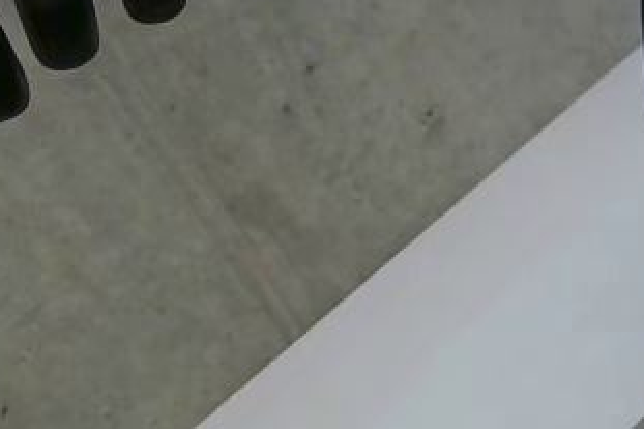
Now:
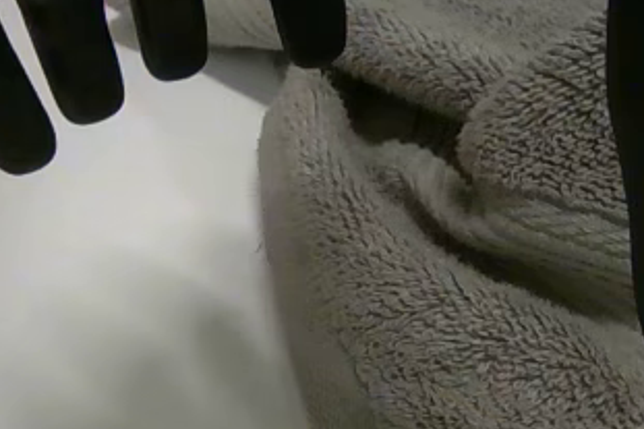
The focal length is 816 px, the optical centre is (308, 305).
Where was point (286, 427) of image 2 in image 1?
out of view
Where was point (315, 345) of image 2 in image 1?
out of view
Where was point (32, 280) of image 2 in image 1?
out of view
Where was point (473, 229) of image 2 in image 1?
out of view
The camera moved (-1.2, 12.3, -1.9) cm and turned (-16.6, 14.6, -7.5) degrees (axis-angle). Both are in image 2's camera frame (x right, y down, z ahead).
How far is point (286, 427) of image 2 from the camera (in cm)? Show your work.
In image 1: out of view, so can't triangulate
Depth by eye ≈ 19.2 cm
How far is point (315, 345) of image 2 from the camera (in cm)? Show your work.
In image 1: out of view, so can't triangulate
Depth by eye ≈ 20.2 cm
